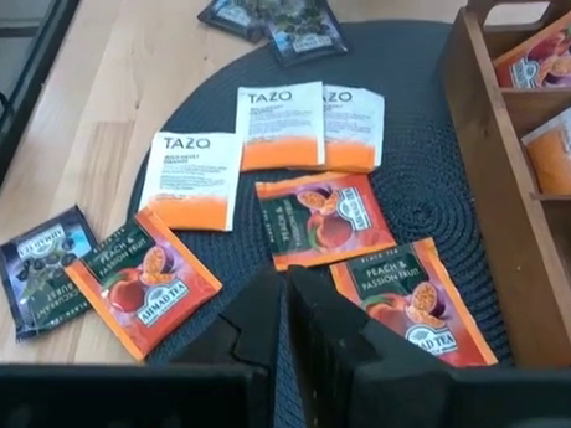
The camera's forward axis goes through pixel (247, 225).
Report the vector from the camera to the orange sachet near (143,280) as three numbers in millimeters, with axes x right, y down, z forward.
Answer:
(-61, 37, 245)
